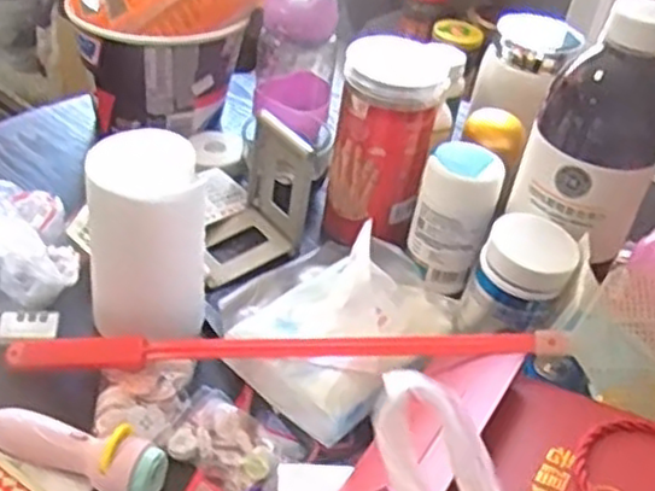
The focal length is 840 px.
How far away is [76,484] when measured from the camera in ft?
1.532

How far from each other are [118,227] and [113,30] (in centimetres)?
28.3

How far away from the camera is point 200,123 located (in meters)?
0.758

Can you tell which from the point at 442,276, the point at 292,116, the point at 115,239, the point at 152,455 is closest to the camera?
the point at 152,455

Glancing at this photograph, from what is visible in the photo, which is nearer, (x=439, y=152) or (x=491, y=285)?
(x=491, y=285)

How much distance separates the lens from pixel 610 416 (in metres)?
0.450

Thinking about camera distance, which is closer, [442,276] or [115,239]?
[115,239]

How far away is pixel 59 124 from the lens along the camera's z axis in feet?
2.531

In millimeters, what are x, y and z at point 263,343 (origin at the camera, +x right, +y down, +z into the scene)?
(-40, 61, 518)

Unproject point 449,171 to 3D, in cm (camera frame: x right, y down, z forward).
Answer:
(8.5, -5.1, 58.9)

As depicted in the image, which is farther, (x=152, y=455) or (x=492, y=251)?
(x=492, y=251)

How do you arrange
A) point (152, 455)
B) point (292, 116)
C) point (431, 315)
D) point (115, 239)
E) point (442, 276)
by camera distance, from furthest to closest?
point (292, 116)
point (442, 276)
point (431, 315)
point (115, 239)
point (152, 455)

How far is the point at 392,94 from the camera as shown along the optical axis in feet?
2.006

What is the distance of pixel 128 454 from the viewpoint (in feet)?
1.484

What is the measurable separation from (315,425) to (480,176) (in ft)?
0.698

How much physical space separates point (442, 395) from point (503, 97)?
1.692ft

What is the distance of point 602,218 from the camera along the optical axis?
55.1 centimetres

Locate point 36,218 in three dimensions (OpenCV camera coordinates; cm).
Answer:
(-21.0, -1.9, 59.6)

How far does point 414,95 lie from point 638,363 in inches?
9.86

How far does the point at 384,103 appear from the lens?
0.614m

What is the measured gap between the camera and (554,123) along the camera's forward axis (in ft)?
1.791

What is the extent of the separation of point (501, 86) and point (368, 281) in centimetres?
31.2

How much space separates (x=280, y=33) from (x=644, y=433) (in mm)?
444
